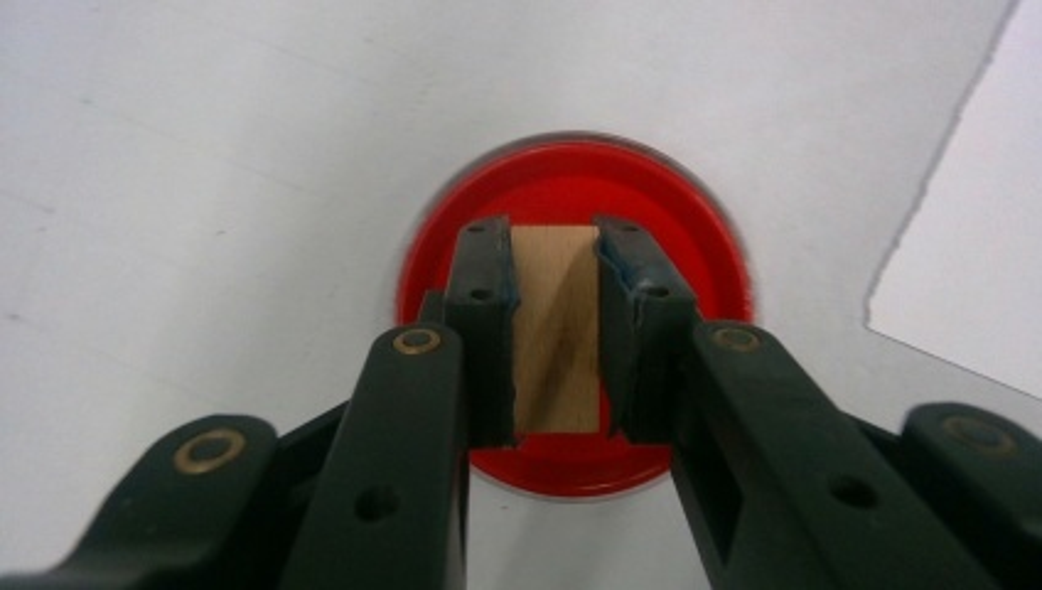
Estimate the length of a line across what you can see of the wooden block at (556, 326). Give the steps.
Physical span ≈ 3.4 cm
Edges: (555, 226), (558, 433)
Span in pixels = √((558 − 555)² + (433 − 226)²) = 207 px
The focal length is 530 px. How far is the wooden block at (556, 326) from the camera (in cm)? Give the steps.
Distance = focal length × physical span / span in pixels = 530 × 3.4 / 207 = 8.7 cm
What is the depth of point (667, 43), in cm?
12.1
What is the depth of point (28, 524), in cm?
14.2
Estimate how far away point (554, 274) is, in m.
0.086
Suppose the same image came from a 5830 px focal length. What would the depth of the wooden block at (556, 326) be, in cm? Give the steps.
Distance = focal length × physical span / span in pixels = 5830 × 3.4 / 207 = 95.8 cm
